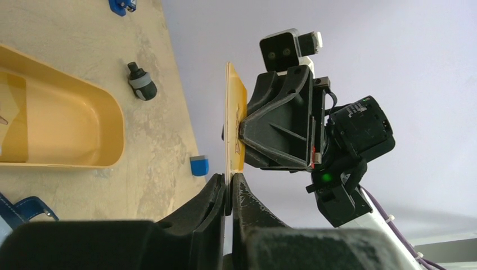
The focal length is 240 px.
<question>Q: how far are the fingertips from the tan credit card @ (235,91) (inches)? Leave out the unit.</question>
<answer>2.2</answer>
